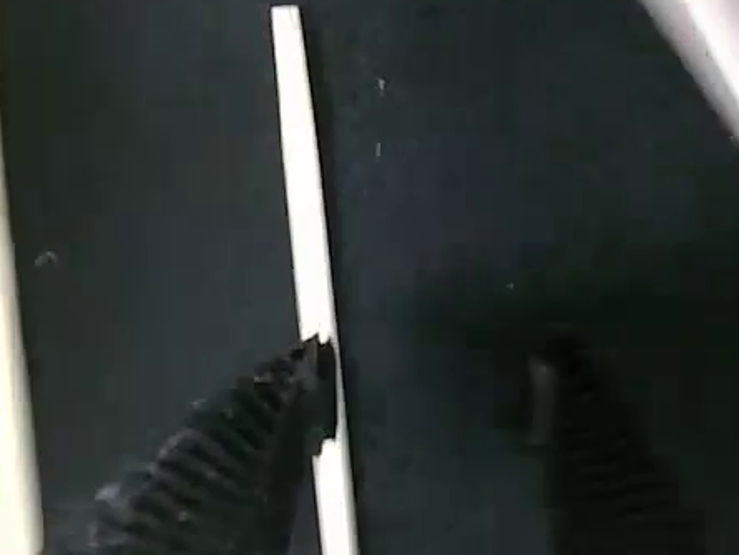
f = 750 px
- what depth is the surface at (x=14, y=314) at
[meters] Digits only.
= 0.158
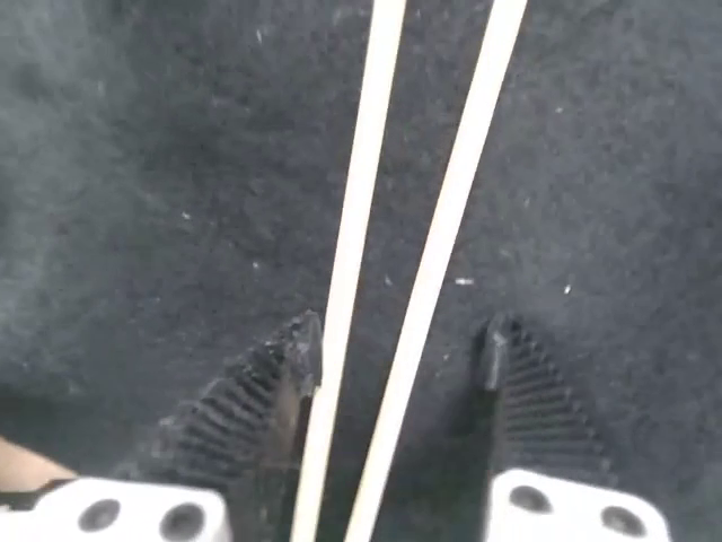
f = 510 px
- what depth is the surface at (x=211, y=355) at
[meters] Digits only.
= 0.130
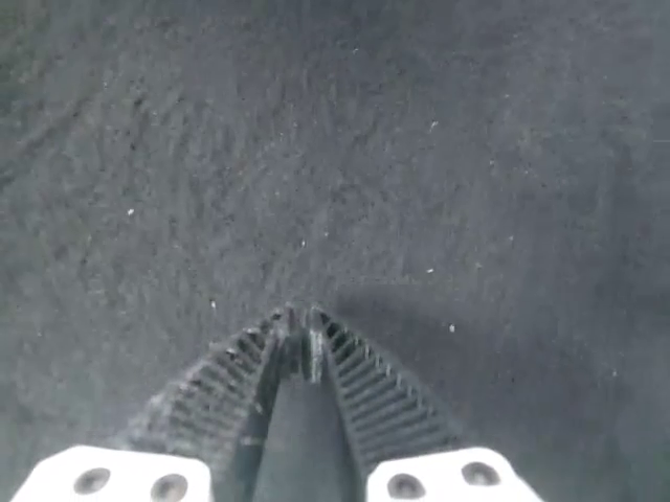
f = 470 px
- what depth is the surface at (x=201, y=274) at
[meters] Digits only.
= 0.150
